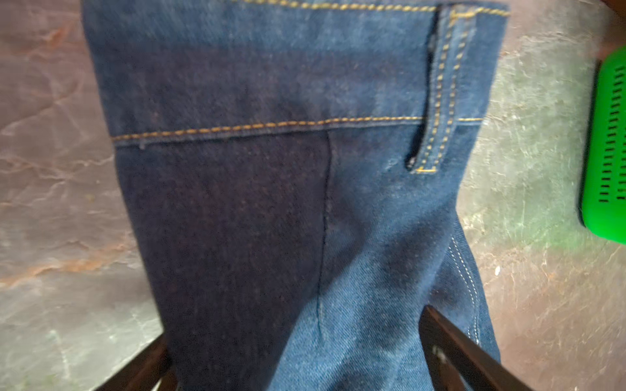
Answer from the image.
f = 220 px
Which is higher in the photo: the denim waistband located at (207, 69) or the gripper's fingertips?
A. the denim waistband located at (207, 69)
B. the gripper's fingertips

A.

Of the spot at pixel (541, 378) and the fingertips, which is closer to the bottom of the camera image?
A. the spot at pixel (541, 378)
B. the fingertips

A.

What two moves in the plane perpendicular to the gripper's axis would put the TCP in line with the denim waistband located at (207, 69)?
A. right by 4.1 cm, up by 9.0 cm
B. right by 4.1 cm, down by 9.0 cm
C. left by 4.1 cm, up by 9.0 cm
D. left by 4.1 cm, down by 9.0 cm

C.

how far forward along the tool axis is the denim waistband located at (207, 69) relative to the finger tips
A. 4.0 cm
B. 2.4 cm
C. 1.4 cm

A.

